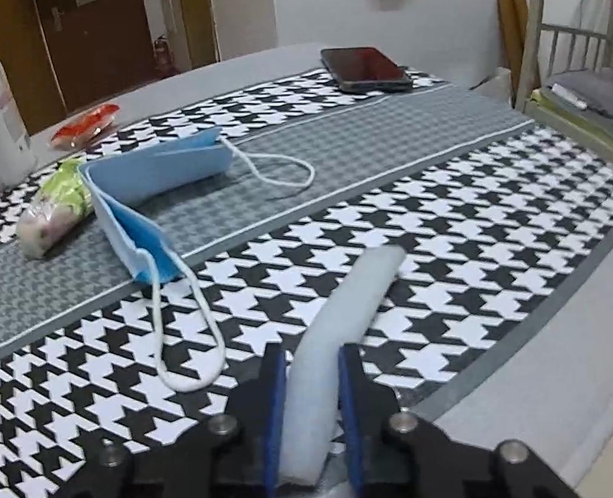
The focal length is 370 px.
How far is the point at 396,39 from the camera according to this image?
4.669ft

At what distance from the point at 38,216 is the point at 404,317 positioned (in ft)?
0.726

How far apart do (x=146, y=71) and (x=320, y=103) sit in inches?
147.16

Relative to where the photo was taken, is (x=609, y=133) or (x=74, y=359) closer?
(x=74, y=359)

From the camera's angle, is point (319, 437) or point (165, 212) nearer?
point (319, 437)

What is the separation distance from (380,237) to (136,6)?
3.877 meters

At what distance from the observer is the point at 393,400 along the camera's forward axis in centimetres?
9.1

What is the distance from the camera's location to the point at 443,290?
0.158 meters

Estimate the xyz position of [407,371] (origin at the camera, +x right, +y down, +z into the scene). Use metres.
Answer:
(0.038, 0.047, 0.131)

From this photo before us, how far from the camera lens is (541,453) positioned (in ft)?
0.320

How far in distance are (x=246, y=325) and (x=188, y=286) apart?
4.0cm

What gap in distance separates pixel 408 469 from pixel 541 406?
83mm

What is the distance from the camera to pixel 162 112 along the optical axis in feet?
1.172

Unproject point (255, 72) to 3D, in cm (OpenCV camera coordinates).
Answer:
(-6.5, -22.5, 42.8)

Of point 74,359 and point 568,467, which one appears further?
point 74,359

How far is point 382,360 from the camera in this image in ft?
0.447

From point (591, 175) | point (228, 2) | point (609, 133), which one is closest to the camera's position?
point (591, 175)

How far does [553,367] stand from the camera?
0.400 ft

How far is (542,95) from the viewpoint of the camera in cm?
105.2

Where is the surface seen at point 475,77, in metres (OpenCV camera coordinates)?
(0.966, -0.996, 1.786)

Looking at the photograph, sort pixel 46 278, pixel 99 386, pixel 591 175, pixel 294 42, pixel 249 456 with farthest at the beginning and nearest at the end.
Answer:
pixel 294 42
pixel 591 175
pixel 46 278
pixel 99 386
pixel 249 456

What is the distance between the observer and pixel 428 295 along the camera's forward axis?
15.7cm

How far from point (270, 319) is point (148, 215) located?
0.118 metres
